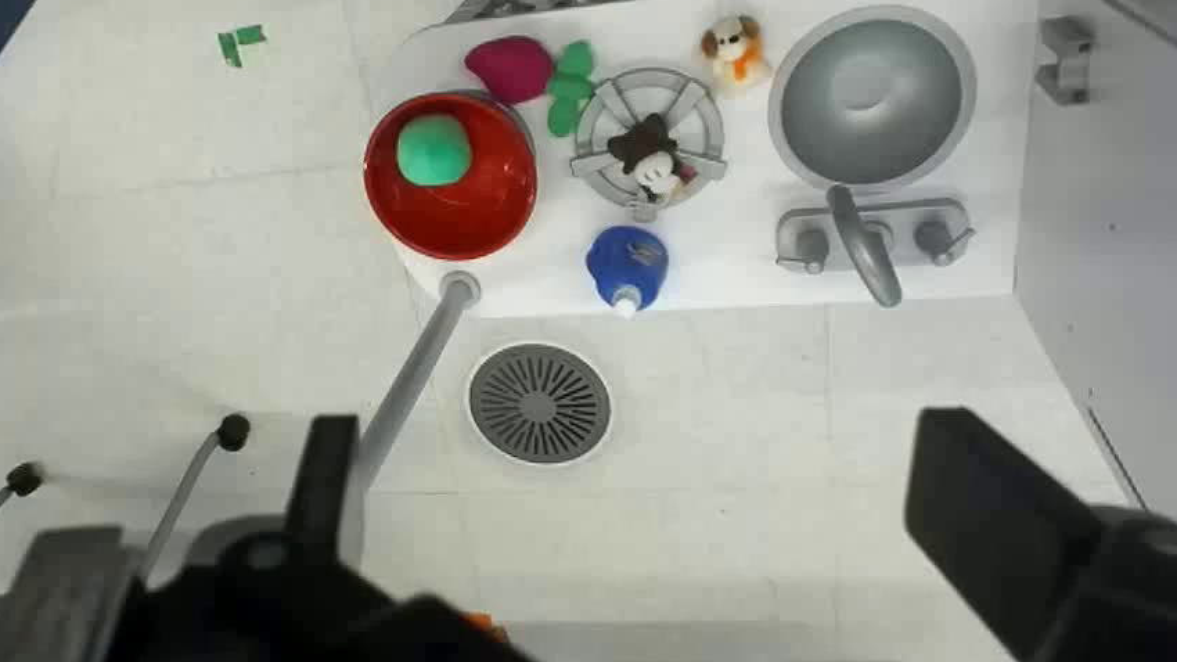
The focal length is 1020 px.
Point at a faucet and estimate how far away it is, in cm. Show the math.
Pixel: (861, 234)
Edges: (840, 186), (898, 302)
Apparent size = sqrt((898 - 840)**2 + (302 - 186)**2) = 130 px
Real size ~ 10.5 cm
Distance from the camera = focal length * real size / apparent size = 1020 * 10.5 / 130 = 82.4 cm
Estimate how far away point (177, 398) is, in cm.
182.6
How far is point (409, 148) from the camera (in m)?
0.910
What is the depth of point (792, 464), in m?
1.624
